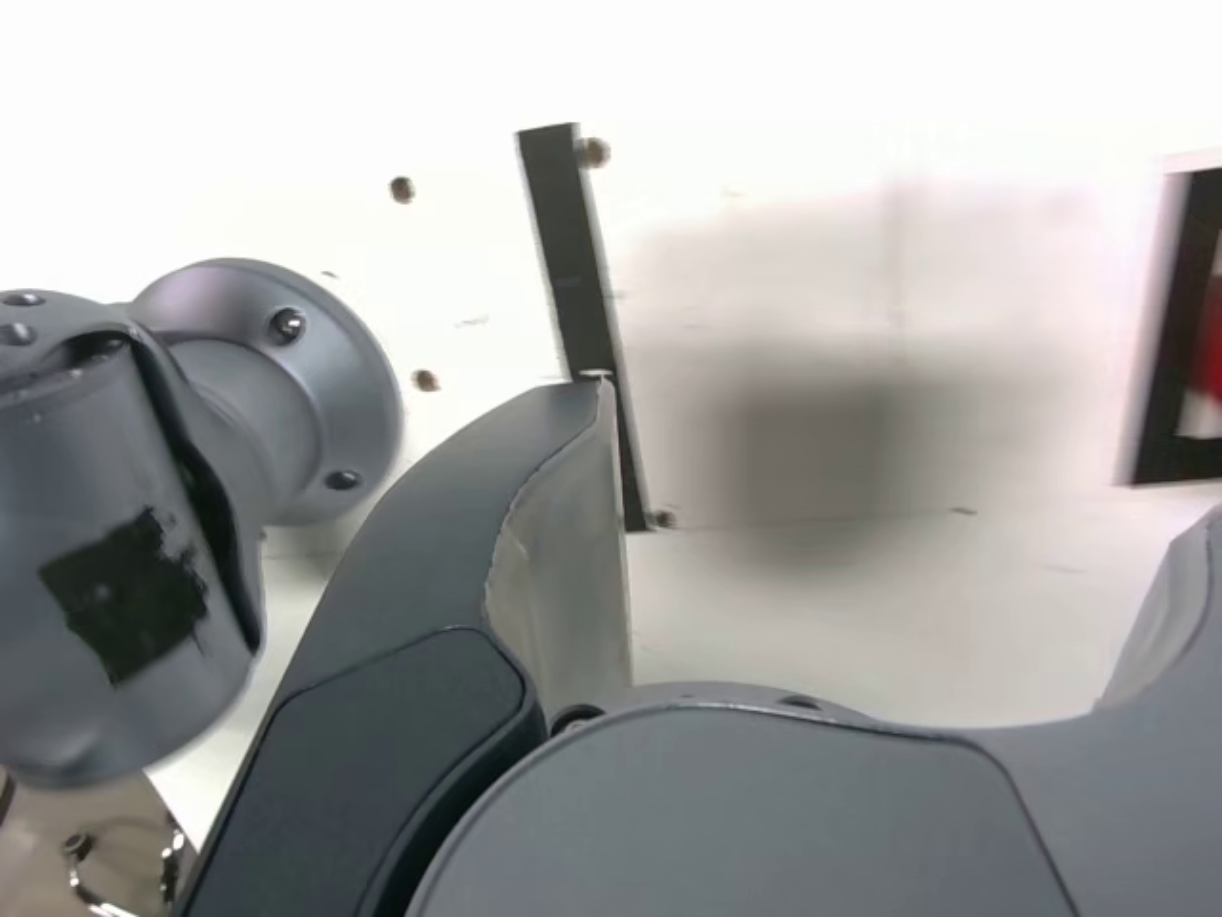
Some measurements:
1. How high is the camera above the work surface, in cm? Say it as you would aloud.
twenty-four centimetres
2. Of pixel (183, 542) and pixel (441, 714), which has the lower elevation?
pixel (183, 542)
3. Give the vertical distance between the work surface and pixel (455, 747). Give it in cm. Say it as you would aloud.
twenty centimetres
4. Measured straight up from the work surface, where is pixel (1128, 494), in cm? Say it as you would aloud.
zero centimetres
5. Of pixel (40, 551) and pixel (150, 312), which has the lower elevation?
pixel (150, 312)
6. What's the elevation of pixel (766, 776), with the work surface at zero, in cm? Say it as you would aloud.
twenty-one centimetres
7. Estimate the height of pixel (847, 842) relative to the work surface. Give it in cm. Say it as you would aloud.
twenty-one centimetres
